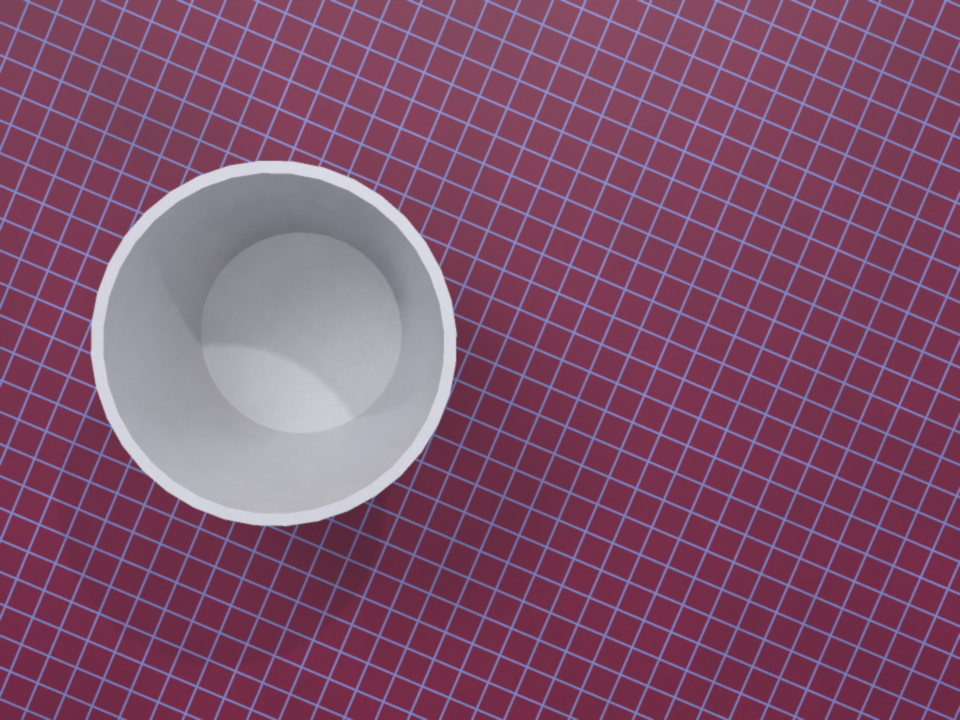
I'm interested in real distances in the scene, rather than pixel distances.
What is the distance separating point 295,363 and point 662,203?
0.373ft

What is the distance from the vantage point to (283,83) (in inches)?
22.05

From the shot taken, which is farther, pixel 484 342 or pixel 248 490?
pixel 484 342

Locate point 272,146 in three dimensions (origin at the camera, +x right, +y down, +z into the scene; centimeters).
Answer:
(-5.9, -6.1, 56.1)

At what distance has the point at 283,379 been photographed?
0.560m

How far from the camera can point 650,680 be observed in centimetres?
56.9

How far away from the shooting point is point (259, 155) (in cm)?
56.1

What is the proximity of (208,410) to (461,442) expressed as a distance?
0.073 meters

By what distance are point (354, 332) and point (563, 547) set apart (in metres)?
0.086

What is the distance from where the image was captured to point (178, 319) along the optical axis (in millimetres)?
540

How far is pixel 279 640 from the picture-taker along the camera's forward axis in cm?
56.8

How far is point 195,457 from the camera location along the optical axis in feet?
1.673

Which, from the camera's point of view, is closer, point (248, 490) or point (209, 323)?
point (248, 490)

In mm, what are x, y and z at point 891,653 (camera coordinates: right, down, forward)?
(118, 84, 568)

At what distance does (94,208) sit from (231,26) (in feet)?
0.212

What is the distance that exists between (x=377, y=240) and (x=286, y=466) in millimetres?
65

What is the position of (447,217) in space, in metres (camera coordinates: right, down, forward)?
(-0.009, -0.041, 0.562)

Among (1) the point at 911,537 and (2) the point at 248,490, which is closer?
(2) the point at 248,490

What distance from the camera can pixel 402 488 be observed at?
0.566 metres

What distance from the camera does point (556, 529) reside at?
566mm

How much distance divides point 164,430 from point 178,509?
0.064 metres
